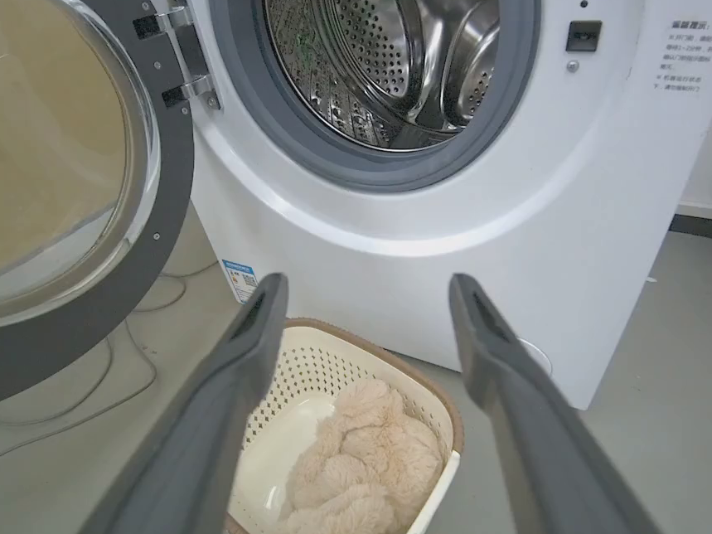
Quick one: depth of the basket seen at (322, 375)?

about 24.0 inches

Find the depth of the hinge seen at (183, 46).

about 18.2 inches

In this picture, how far from the camera is the surface at (256, 20)?

about 18.6 inches

closer one? the surface at (439, 234) / the surface at (700, 118)

the surface at (700, 118)

Tell me the depth offset from the surface at (652, 148) to the surface at (292, 177).

about 8.9 inches

